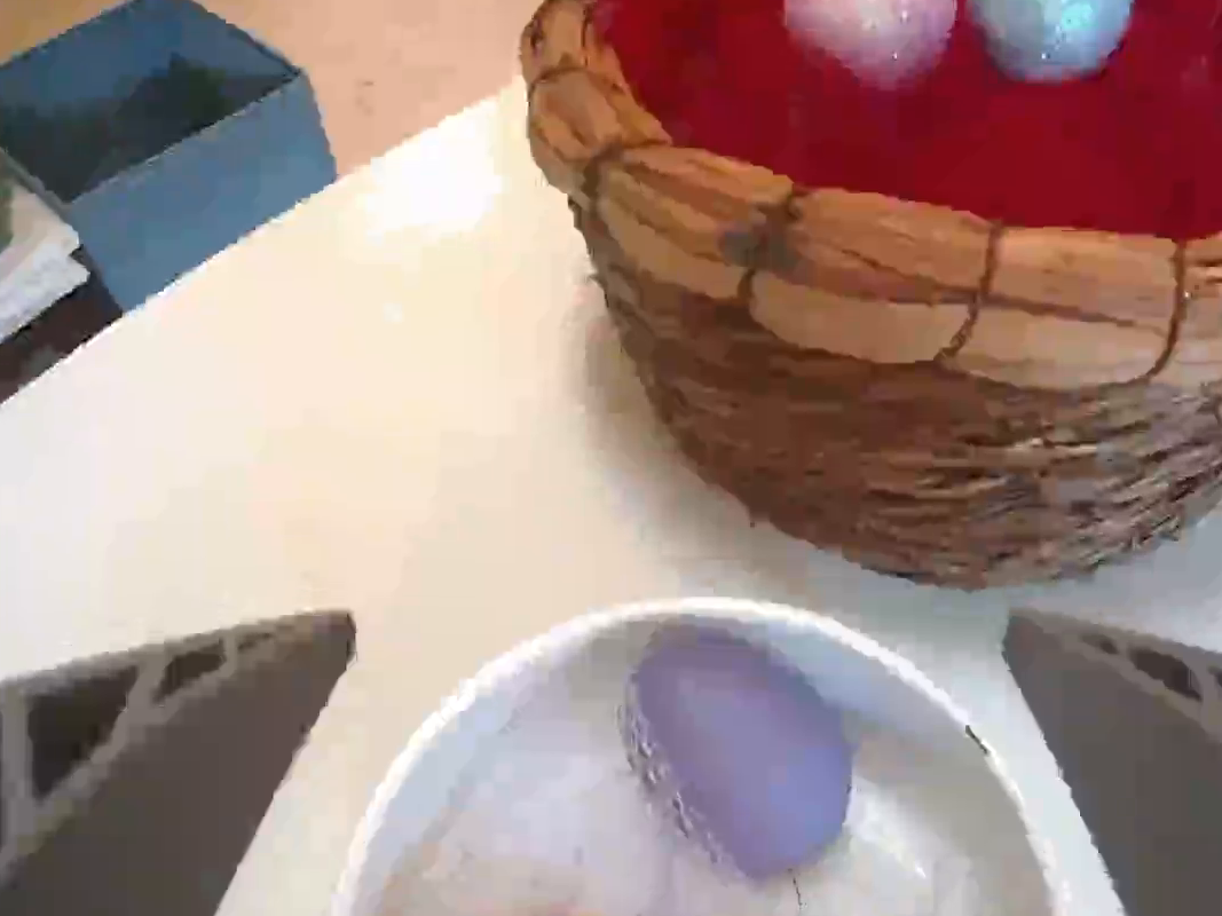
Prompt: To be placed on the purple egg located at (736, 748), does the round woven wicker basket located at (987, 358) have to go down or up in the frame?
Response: down

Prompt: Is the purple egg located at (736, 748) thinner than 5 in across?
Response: Yep.

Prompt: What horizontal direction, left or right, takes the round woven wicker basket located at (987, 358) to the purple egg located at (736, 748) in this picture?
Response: left

